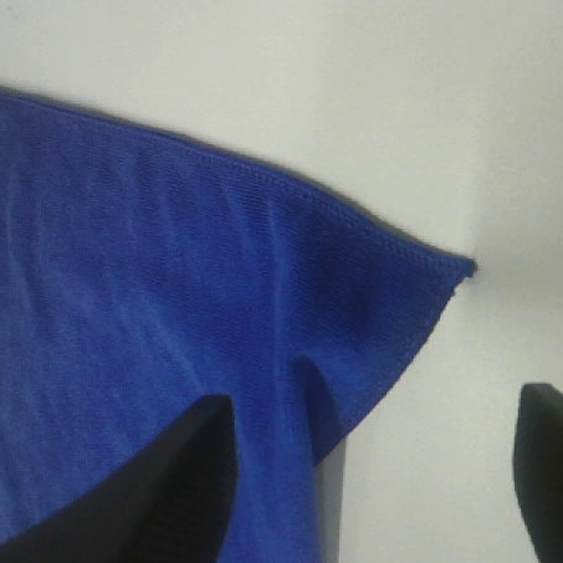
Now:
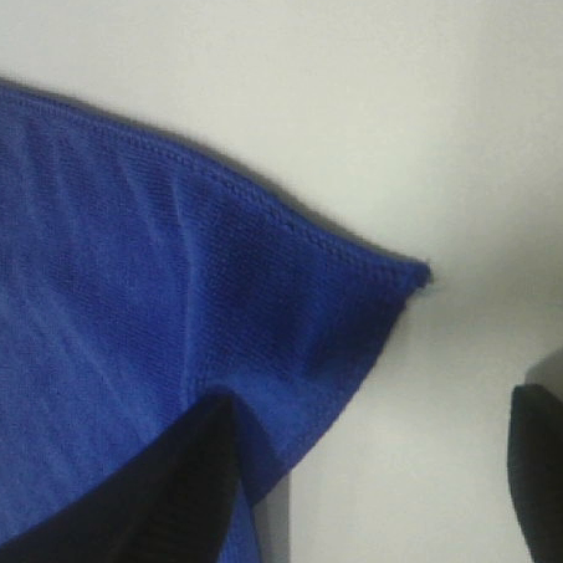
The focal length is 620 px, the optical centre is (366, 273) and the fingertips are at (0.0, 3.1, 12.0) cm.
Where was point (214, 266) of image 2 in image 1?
[305, 262]
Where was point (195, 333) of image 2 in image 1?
[289, 314]
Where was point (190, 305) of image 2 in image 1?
[281, 293]
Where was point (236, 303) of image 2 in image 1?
[322, 291]
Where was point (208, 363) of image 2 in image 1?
[299, 336]
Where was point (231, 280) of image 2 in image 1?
[318, 273]
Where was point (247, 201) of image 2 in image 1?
[332, 214]
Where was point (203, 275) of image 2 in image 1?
[295, 269]
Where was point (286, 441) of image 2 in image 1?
[348, 407]
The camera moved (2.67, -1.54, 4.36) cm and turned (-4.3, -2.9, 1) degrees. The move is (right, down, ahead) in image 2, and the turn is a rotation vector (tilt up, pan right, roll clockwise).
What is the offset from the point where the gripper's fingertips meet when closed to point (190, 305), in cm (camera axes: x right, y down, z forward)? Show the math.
Same point in image 1: (281, 293)
Lens distortion: small
With the camera's turn undone = (281, 293) rotated by (4.3, 2.9, -1) degrees = (313, 248)
Parallax in x = 313 - 190 = 123 px
Pixels from centre = 313 - 366 = -53 px
Depth = (focal length · move right - pixels from centre · move ahead) / parallax = (620 · 2.67 - (-53) · 4.36) / 123 = (1655.4 - (-231.08)) / 123 = 1886.48 / 123 = 15.3 cm
Right of the camera = (x - centre x) · depth / focal length = (190 - 366) · 15.3 / 620 = -4.3 cm
Down from the camera = (y - centre y) · depth / focal length = (305 - 273) · 15.3 / 620 = 0.8 cm
From the fingertips = (right, down, depth) - fingertips = (-4.3, 0.8, 15.3) - (0.0, 3.1, 12.0) = (-4.3, -2.3, 3.3) cm
Would closing now pinch that exact spot? no
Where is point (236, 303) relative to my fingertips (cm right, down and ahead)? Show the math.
Same point in image 1: (322, 291)
Lens distortion: small
With the camera's turn undone = (322, 291) rotated by (4.3, 2.9, -1) degrees = (353, 245)
Parallax in x = 353 - 236 = 117 px
Pixels from centre = 353 - 366 = -13 px
Depth = (focal length · move right - pixels from centre · move ahead) / parallax = (620 · 2.67 - (-13) · 4.36) / 117 = (1655.4 - (-56.68)) / 117 = 1712.08 / 117 = 14.6 cm
Right of the camera = (x - centre x) · depth / focal length = (236 - 366) · 14.6 / 620 = -3.1 cm
Down from the camera = (y - centre y) · depth / focal length = (303 - 273) · 14.6 / 620 = 0.7 cm
From the fingertips = (right, down, depth) - fingertips = (-3.1, 0.7, 14.6) - (0.0, 3.1, 12.0) = (-3.1, -2.4, 2.6) cm
Would closing now pinch that exact spot? no
